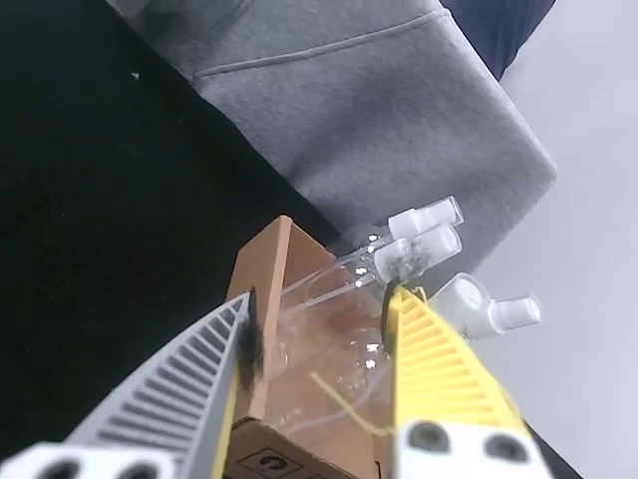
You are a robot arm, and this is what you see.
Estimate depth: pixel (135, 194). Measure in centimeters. About 29.4 centimeters.
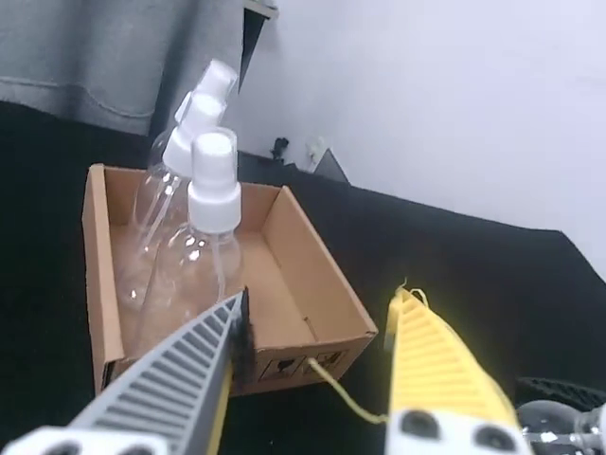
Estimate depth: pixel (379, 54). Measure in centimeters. About 135.1 centimeters.
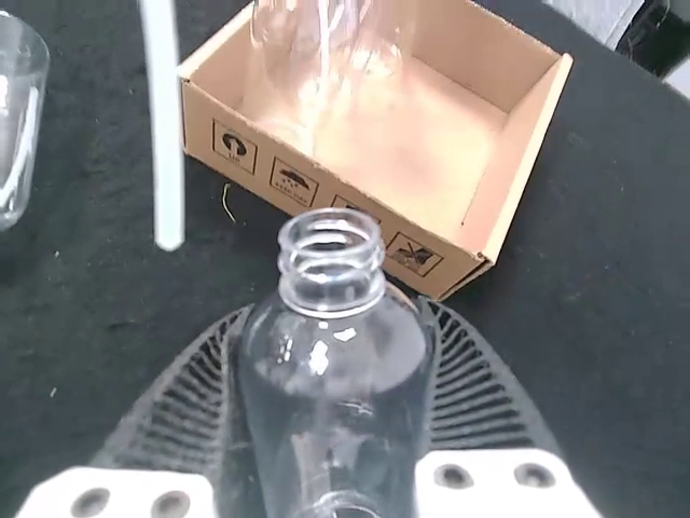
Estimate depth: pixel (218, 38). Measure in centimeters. About 22.0 centimeters.
